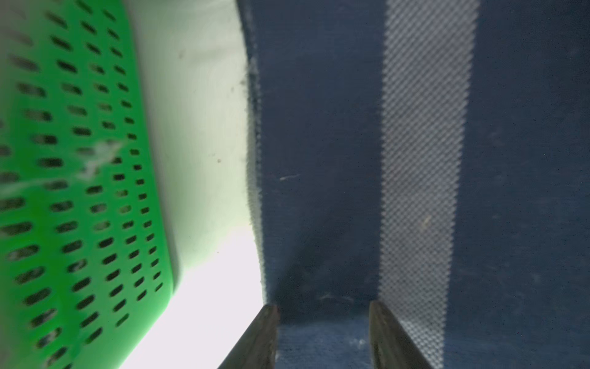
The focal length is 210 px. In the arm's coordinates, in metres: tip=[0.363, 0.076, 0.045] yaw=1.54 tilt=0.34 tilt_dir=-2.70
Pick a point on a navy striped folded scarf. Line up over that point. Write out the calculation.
Navy striped folded scarf: pixel (319, 127)
Where the gripper would land: (310, 293)
Gap right in the image ≈ 0.003 m
Gap up in the image ≈ 0.076 m
Image right, in the arm's axes = (cos(yaw), sin(yaw)) = (cos(1.54), sin(1.54)) = (0.031, 1.000)
Image up, in the arm's axes = (-sin(yaw), cos(yaw)) = (-1.000, 0.031)
Move = gap right × image right + gap up × image up = 0.003 × (0.031, 1.000) + 0.076 × (-1.000, 0.031) = (-0.076, 0.005) m
New position = tip + move = (0.363, 0.076) + (-0.076, 0.005) = (0.287, 0.081) m
Length of the move = √((-0.076)² + 0.005²) = 0.076 m
Lined up already (within 0.02 m)? 0.076 ≥ 0.02, so no
